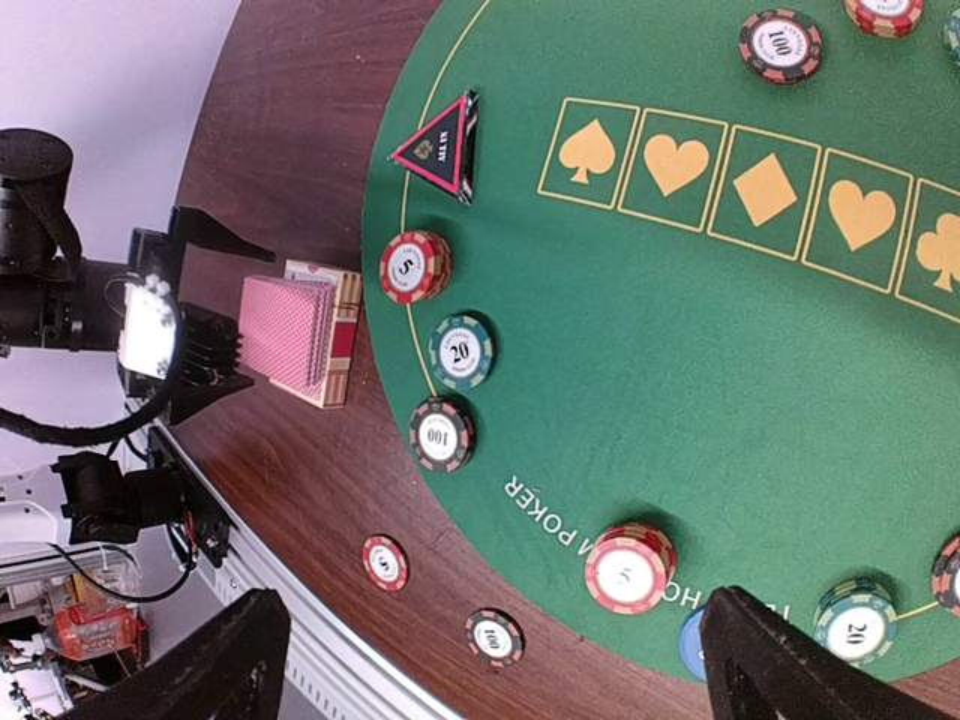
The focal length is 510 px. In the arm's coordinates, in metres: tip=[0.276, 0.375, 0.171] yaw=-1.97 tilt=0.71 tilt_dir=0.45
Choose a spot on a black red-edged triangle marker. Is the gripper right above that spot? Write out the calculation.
Black red-edged triangle marker: at (438, 153)
Going straight down, the gripper lands at: (675, 479)
Error right in the image ≈ -0.120 m
Error up in the image ≈ 0.177 m
Image right, in the arm's axes = (cos(yaw), sin(yaw)) = (cos(-1.97), sin(-1.97)) = (-0.389, -0.921)
Image up, in the arm's axes = (-sin(yaw), cos(yaw)) = (0.921, -0.389)
Move = error right * image right + error up * image up = -0.120 * (-0.389, -0.921) + 0.177 * (0.921, -0.389) = (0.210, 0.042) m
Goal = tip + move = (0.276, 0.375) + (0.210, 0.042) = (0.486, 0.417) m
Distance to move = sqrt(0.210^2 + 0.042^2) = 0.214 m
Lined up (within 0.02 m)? 0.214 >= 0.02, so no
